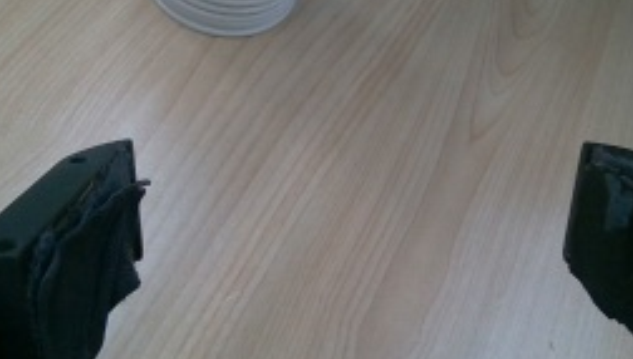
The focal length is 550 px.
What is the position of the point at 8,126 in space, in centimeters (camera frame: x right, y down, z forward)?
(-11.6, -2.0, 20.1)

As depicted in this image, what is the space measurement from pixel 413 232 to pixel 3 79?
17.4 cm

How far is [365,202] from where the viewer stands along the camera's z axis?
228mm

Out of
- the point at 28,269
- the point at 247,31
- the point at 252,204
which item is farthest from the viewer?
the point at 247,31

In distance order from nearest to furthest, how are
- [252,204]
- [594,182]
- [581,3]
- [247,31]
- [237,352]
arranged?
[594,182], [237,352], [252,204], [247,31], [581,3]

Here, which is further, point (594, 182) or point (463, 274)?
point (463, 274)

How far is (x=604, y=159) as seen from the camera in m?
0.085

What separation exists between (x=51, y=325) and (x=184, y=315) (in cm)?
12.7

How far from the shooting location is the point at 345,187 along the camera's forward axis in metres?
0.228

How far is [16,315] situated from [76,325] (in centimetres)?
1.2

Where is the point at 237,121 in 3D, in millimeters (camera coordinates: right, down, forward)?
(-33, -24, 227)

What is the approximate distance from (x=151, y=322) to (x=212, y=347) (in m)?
0.022

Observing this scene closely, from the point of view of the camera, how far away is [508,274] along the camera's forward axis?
0.232m

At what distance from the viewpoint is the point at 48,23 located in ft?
0.728

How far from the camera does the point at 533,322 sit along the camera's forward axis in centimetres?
22.6

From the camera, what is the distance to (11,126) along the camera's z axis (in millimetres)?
201

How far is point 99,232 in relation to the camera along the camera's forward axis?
7.9 centimetres

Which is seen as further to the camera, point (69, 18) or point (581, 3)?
point (581, 3)

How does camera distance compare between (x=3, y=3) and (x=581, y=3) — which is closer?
(x=3, y=3)

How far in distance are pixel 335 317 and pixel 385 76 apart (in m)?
0.116

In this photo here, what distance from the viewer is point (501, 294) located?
0.746ft

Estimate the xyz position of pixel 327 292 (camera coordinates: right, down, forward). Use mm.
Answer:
(4, 43, 208)

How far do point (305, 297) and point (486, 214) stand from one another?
0.297 feet
